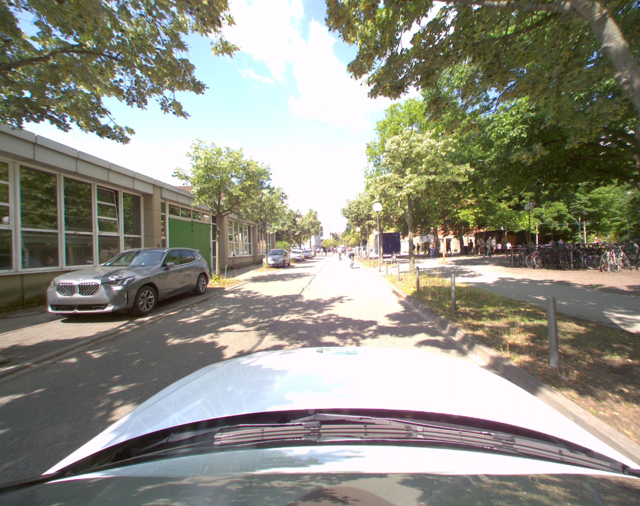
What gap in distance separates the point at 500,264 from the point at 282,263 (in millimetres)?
15272

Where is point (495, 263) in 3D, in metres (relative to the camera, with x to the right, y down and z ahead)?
(10.63, 0.64, 15.59)

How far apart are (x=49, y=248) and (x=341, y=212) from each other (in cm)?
2333

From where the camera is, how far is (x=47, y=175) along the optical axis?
8655 millimetres

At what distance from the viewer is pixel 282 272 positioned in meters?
18.5

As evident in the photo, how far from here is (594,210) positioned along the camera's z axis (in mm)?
24311

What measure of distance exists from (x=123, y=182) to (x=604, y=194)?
37100 millimetres

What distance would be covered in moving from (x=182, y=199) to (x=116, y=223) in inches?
160

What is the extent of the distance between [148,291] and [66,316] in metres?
2.10

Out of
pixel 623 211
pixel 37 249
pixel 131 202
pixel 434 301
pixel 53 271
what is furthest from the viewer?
pixel 623 211

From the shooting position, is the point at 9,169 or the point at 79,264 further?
the point at 79,264

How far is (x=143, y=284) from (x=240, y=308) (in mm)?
2332

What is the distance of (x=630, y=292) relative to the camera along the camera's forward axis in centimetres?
618

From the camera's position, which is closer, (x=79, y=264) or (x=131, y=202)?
(x=79, y=264)

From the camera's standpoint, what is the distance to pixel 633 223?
62.3 feet

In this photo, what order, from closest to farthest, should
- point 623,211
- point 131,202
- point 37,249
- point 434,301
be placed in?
point 434,301 < point 37,249 < point 131,202 < point 623,211

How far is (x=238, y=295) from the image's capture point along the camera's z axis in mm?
9437

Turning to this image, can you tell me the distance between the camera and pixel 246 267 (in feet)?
80.4

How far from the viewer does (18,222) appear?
7.92m

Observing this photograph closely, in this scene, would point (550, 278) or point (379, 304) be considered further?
point (550, 278)

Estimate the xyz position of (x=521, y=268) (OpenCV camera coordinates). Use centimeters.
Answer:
(961, 73, 1221)

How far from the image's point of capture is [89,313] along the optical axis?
721cm

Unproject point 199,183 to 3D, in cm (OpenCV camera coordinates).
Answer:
(-474, -271, 1073)
